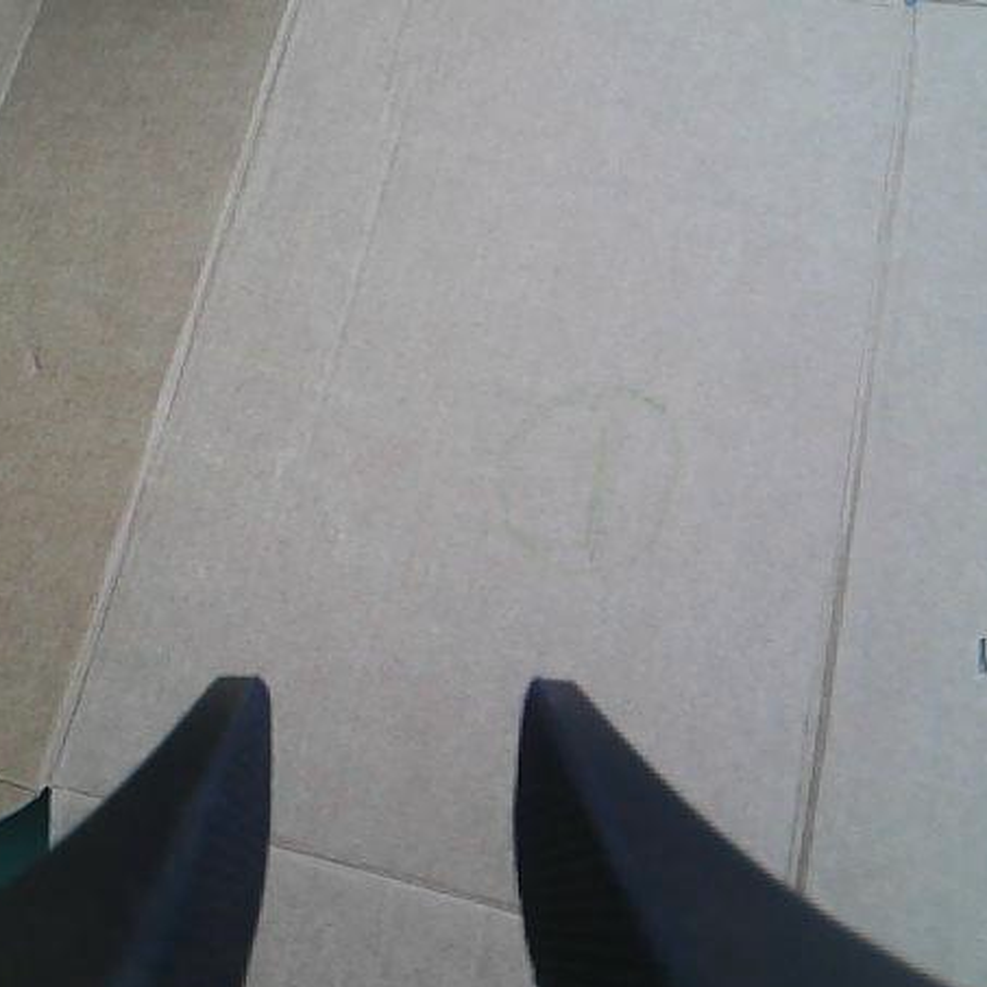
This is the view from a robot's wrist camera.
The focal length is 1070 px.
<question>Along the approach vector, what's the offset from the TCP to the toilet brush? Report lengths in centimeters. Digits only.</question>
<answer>Toilet brush not found.</answer>
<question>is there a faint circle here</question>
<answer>Yes.</answer>
